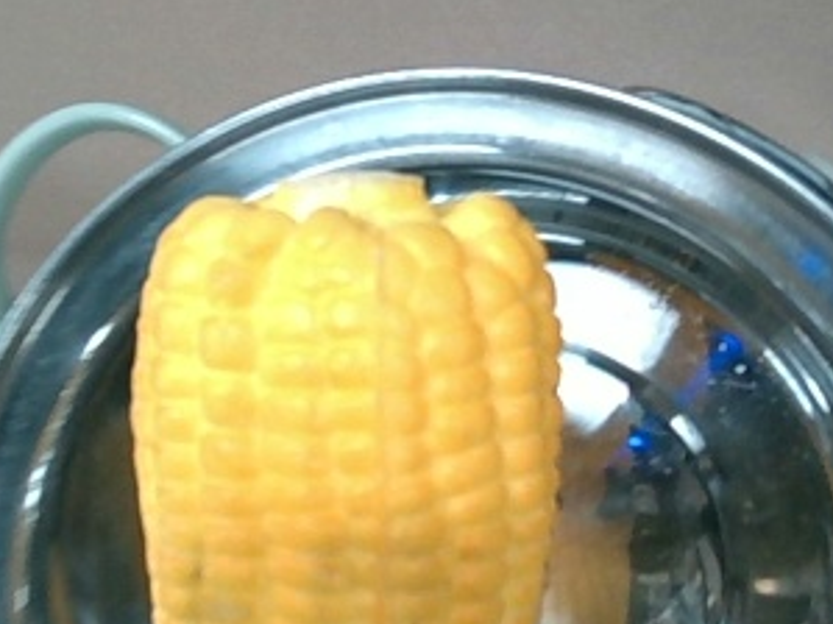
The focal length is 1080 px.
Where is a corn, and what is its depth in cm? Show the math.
Location: (346, 371)
Edge pixels: (149, 565), (544, 565)
Size in the image = 544 - 149 = 395 px
Real size ≈ 4.6 cm
Distance from the camera = focal length · real size / size in the image = 1080 · 4.6 / 395 = 12.6 cm
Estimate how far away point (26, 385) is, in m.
0.248
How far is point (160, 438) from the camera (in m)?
0.121
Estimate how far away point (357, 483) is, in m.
0.117
